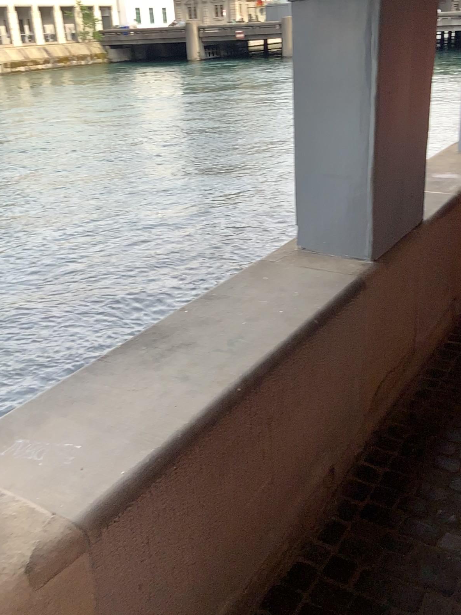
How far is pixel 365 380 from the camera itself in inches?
85.7

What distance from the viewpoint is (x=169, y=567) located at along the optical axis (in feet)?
4.50

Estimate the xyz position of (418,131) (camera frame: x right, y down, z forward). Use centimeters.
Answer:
(69, -64, 223)

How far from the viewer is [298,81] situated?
7.26 feet

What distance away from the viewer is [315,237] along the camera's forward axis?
235 cm

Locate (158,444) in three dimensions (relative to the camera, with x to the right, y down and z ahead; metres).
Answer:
(-0.15, 0.29, 1.33)

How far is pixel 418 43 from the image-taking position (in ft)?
6.80

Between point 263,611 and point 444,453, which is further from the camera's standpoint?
point 444,453

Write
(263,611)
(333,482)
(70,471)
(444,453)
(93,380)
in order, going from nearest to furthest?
1. (70,471)
2. (93,380)
3. (263,611)
4. (333,482)
5. (444,453)

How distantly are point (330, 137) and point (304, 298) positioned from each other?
634 millimetres

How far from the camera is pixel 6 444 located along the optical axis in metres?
1.35

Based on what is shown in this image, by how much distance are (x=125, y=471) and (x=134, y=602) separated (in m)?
0.27

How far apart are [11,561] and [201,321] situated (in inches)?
35.9

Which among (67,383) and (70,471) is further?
(67,383)

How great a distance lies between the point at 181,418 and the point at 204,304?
63 centimetres

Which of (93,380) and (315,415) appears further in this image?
(315,415)

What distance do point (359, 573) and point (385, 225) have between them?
3.80ft

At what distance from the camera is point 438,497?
211cm

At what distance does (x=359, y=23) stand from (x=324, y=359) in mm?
1089

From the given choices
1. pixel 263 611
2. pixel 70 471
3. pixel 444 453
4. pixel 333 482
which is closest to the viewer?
pixel 70 471

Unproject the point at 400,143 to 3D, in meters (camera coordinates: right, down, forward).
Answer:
(0.60, -0.58, 2.17)

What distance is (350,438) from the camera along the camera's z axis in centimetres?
217

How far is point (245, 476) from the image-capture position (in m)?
1.58
